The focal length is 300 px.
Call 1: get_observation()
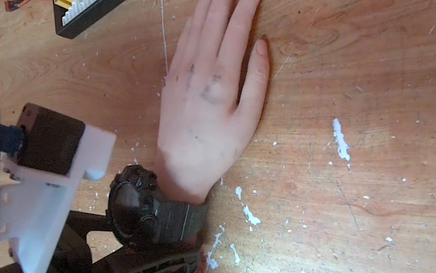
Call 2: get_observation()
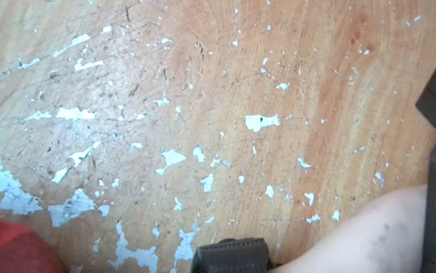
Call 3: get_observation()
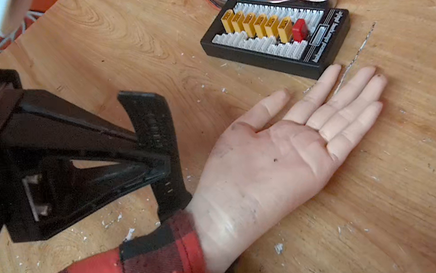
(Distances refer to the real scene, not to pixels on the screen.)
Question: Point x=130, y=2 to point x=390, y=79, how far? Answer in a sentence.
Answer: The direct distance between point x=130, y=2 and point x=390, y=79 works out to 15.7 in.

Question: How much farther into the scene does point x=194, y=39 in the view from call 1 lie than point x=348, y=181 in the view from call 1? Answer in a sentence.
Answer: Measured from the camera, point x=194, y=39 in the view from call 1 sits behind point x=348, y=181 in the view from call 1 by 2.3 in.

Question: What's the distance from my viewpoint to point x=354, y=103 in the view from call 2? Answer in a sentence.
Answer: As far as I can tell, point x=354, y=103 in the view from call 2 is 6.9 in from the camera.

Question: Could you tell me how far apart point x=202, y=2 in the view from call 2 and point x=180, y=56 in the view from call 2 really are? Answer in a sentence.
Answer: A straight line from point x=202, y=2 in the view from call 2 to point x=180, y=56 in the view from call 2 would be 1.4 in long.

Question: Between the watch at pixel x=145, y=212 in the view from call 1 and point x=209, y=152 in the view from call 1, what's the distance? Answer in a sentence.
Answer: The distance from the watch at pixel x=145, y=212 in the view from call 1 to point x=209, y=152 in the view from call 1 is 2.5 in.

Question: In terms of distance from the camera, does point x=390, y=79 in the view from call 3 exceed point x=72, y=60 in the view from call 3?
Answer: no

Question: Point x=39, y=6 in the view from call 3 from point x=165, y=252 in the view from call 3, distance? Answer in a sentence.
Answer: The straight-line distance between point x=39, y=6 in the view from call 3 and point x=165, y=252 in the view from call 3 is 24.3 in.

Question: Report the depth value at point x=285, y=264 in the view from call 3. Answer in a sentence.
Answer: The estimated depth of point x=285, y=264 in the view from call 3 from the camera is 8.1 in.

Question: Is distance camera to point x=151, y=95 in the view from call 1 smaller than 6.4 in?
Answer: no

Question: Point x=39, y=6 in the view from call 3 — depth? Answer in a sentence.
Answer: The estimated depth of point x=39, y=6 in the view from call 3 from the camera is 24.7 in.

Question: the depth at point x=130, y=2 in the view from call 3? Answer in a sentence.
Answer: Point x=130, y=2 in the view from call 3 has a depth from the camera of 19.3 in.

